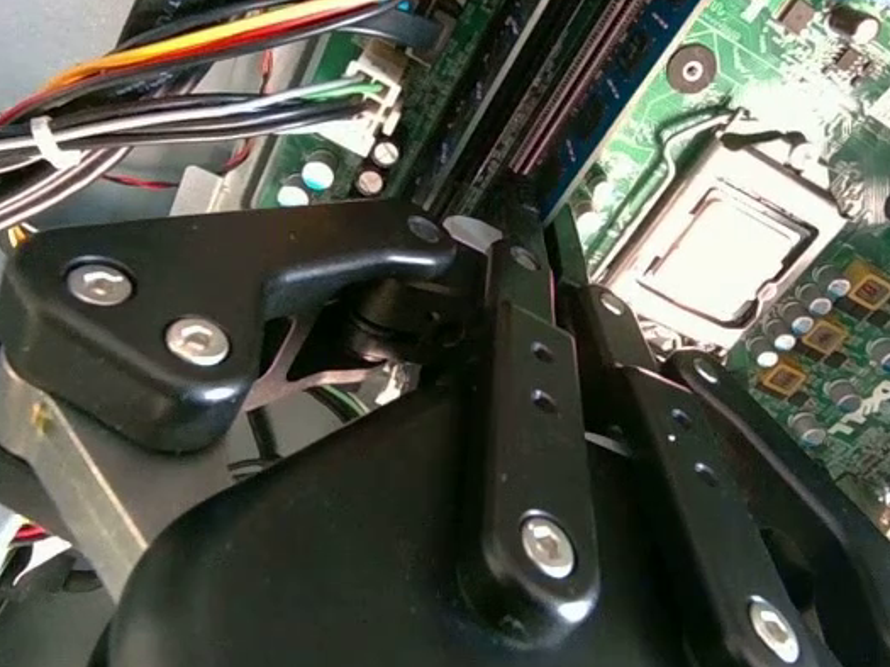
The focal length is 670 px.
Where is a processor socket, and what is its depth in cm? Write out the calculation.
Position in the image: (741, 226)
Opposite edges: (655, 321), (791, 172)
Size in the image = sqrt((791 - 655)**2 + (321 - 172)**2) = 202 px
Actual size ~ 5.5 cm
Distance = focal length * actual size / size in the image = 670 * 5.5 / 202 = 18.2 cm
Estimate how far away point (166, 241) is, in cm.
8.4
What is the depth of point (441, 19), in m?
0.138
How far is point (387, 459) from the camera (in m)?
0.078
